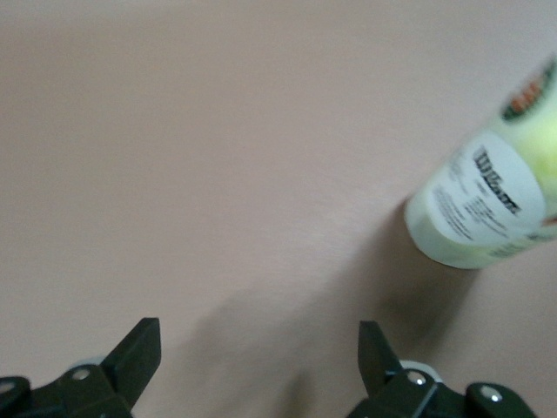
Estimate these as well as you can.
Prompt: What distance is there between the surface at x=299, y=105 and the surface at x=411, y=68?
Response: 13 centimeters

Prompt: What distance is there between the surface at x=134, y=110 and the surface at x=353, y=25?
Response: 23 centimeters

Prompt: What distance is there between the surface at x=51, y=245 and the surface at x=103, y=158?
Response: 7 centimeters

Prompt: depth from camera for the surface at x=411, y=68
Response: 32 centimeters

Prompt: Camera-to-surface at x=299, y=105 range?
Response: 28 centimeters

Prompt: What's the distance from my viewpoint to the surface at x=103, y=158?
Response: 23 centimeters

